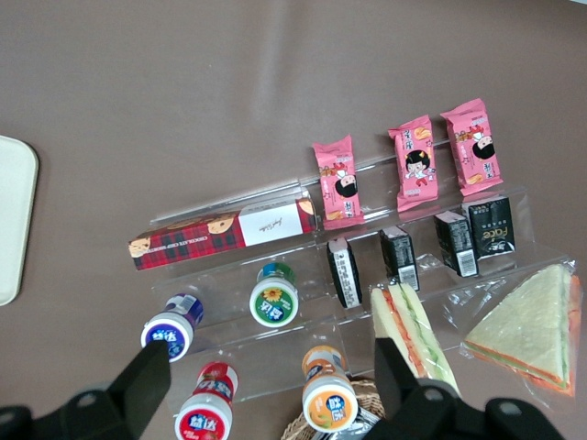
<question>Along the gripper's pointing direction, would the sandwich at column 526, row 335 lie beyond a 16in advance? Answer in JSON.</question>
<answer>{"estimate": false}</answer>
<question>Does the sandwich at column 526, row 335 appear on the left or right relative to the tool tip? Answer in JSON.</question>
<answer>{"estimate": "right"}</answer>
